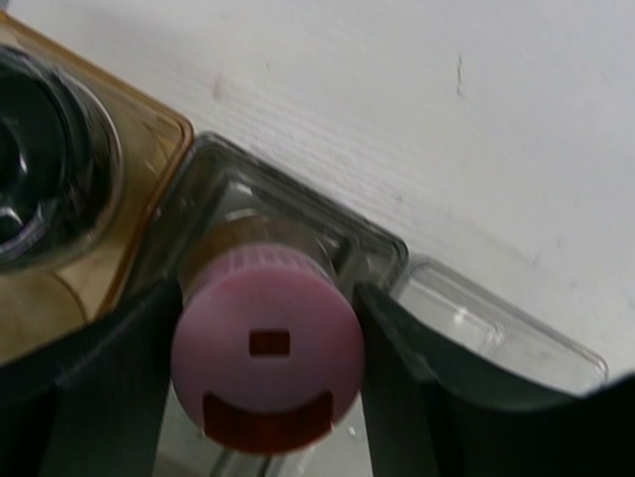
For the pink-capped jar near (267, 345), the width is 3.9 cm.
